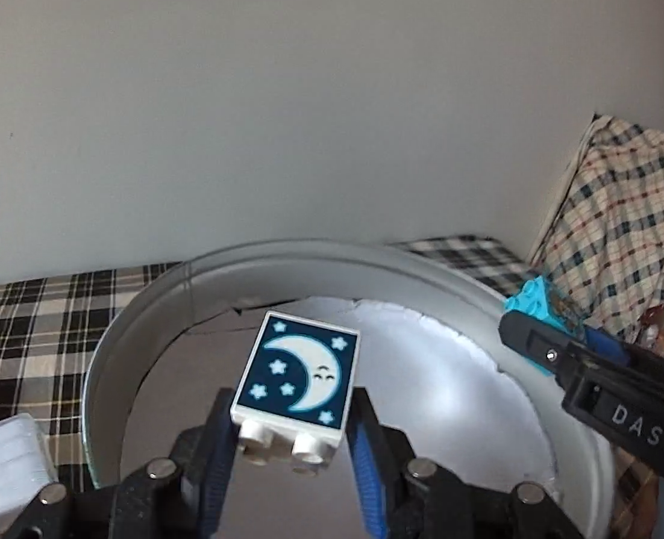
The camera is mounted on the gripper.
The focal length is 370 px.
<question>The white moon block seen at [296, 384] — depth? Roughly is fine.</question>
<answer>10 cm</answer>
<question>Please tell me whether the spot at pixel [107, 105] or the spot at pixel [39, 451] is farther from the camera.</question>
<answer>the spot at pixel [107, 105]</answer>
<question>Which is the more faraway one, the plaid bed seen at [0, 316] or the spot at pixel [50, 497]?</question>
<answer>the plaid bed seen at [0, 316]</answer>
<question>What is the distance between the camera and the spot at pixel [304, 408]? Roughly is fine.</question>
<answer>10 cm</answer>
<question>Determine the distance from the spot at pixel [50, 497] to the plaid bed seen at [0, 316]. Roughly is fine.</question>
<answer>26 cm</answer>
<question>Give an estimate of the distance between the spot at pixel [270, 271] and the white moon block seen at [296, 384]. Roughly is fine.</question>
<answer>18 cm</answer>
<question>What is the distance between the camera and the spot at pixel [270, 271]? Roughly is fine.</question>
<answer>27 cm</answer>
